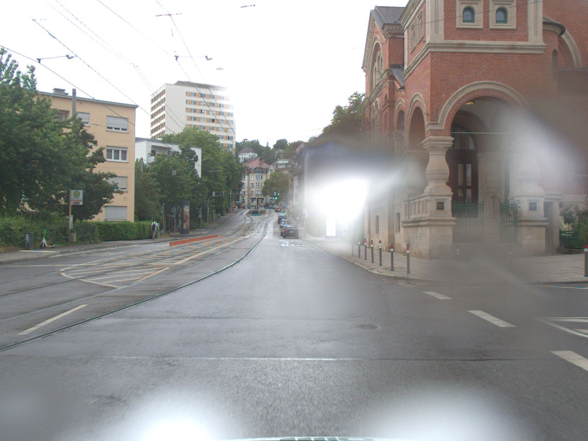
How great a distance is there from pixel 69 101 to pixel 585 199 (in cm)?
4509

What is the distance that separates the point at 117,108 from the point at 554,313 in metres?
54.3

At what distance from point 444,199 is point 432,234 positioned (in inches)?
54.1

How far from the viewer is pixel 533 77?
23.1 meters

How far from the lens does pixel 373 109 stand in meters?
36.1

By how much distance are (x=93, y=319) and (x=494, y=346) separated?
18.7 ft

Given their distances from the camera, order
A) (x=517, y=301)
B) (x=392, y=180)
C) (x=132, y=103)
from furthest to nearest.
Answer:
(x=132, y=103) → (x=392, y=180) → (x=517, y=301)

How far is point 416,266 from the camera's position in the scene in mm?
19499

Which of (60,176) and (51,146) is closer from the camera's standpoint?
(51,146)

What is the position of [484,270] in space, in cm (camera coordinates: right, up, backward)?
(552, -138, -1717)

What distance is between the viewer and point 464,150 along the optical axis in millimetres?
27291

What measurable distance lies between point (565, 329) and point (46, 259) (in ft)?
71.5

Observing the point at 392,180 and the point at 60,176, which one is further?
the point at 60,176

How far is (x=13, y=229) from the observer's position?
3036cm

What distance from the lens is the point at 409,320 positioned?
874cm

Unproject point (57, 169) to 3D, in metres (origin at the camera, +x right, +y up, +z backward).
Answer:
(-14.89, 3.06, -37.35)

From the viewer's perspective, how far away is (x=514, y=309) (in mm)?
9622

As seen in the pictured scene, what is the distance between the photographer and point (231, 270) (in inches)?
705

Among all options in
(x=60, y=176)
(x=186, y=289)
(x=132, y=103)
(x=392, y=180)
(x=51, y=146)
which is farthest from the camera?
(x=132, y=103)

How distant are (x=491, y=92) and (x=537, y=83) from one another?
1.85 m

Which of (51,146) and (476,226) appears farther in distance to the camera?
(51,146)

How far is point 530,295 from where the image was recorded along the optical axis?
11.5 m

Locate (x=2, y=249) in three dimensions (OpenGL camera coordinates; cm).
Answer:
(-1399, -132, -2851)
